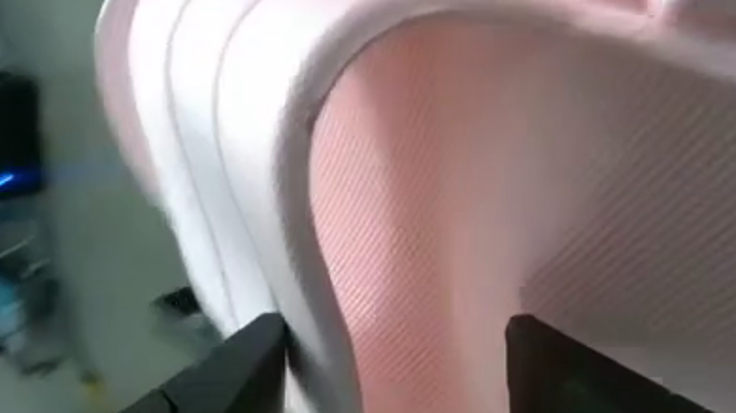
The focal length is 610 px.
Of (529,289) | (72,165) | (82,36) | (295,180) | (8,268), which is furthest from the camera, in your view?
(8,268)

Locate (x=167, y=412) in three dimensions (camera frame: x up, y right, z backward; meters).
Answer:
(-0.023, -0.023, -0.067)

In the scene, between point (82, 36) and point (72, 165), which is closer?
point (82, 36)

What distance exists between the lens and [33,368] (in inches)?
122.64

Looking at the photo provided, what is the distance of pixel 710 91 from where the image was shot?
3.61 inches

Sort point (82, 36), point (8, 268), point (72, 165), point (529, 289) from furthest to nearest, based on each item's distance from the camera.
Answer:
point (8, 268) > point (72, 165) > point (82, 36) > point (529, 289)

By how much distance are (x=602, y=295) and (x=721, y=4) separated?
0.168ft

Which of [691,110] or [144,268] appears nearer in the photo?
[691,110]

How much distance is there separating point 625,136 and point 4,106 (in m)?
2.627

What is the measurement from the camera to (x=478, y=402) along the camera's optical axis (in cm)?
13.5

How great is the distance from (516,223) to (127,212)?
2.252 m

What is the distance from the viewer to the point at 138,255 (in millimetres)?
2213

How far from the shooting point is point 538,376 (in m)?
0.088

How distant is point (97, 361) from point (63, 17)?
1.441m

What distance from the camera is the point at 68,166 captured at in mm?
2367

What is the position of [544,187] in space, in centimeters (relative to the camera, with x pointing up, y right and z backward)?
(0.3, 3.2, -11.4)

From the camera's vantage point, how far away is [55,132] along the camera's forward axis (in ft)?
7.766

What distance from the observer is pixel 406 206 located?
13.2cm

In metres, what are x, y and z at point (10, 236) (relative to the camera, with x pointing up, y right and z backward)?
(-0.133, -1.579, -2.634)

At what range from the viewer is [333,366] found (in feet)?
0.335

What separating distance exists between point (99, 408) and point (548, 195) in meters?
3.075

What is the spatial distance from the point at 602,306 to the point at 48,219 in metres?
2.848

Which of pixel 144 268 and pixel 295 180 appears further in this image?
pixel 144 268
